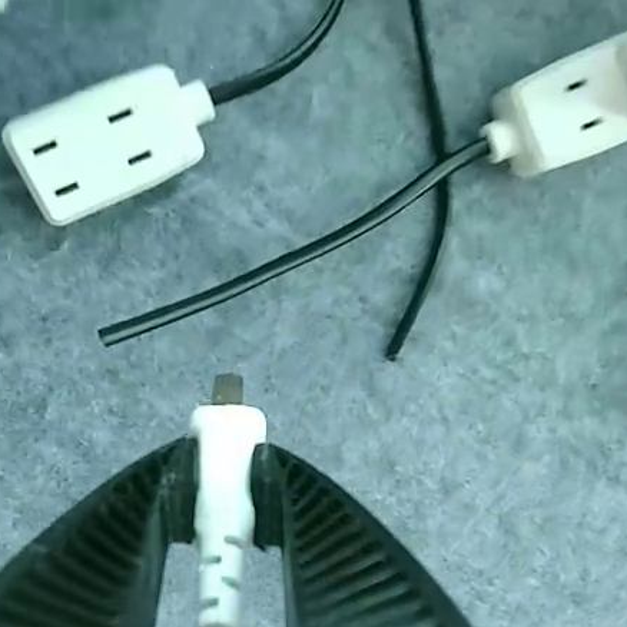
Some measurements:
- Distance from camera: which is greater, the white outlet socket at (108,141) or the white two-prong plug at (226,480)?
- The more distant is the white outlet socket.
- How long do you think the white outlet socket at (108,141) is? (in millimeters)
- I'd put the white outlet socket at (108,141) at 53 mm.
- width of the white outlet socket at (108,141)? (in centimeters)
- Looks like 3.0 cm.
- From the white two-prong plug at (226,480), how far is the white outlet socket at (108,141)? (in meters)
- It's about 0.097 m.
